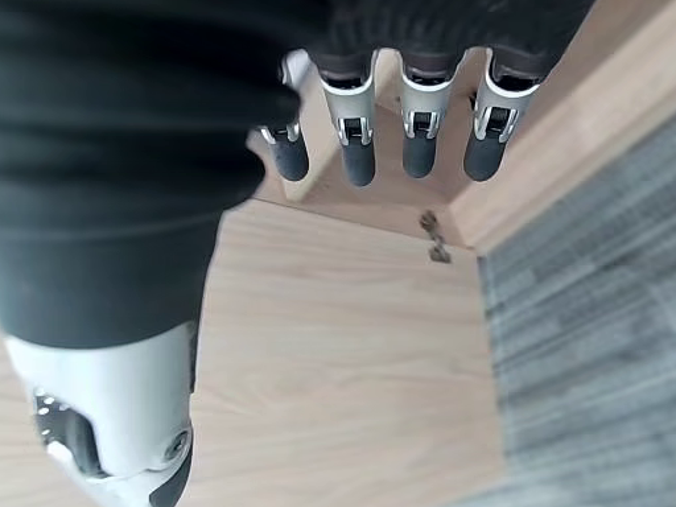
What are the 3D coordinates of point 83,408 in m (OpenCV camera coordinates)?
(-0.041, 0.025, 0.066)

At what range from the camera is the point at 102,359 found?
6.3cm

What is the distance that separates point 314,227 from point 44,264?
0.530 m

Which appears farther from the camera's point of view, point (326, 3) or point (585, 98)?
point (585, 98)

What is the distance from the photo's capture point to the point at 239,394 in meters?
0.459

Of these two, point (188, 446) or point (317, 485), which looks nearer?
point (188, 446)

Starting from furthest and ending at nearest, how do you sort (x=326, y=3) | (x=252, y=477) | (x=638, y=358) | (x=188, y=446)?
(x=638, y=358)
(x=252, y=477)
(x=188, y=446)
(x=326, y=3)

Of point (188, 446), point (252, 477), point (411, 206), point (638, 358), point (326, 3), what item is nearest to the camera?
point (326, 3)

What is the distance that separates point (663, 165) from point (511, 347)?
0.364 m

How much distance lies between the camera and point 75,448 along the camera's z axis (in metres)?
0.069

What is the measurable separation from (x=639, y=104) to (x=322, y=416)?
60.5 cm

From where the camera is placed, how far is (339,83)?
0.121 metres

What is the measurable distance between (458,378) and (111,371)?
684 mm

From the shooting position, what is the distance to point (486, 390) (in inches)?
28.06

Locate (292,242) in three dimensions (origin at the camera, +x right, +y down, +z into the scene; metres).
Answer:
(-0.061, -0.015, 0.555)

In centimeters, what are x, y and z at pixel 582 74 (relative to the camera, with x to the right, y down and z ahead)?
(37.4, -27.3, 64.1)

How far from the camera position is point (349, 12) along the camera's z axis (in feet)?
0.205

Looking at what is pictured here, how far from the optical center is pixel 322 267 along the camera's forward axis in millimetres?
573

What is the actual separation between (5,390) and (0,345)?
38mm

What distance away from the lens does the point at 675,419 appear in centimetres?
54.4

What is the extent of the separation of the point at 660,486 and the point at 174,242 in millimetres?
737

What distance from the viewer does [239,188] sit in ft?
0.218

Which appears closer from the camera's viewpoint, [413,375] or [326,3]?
[326,3]
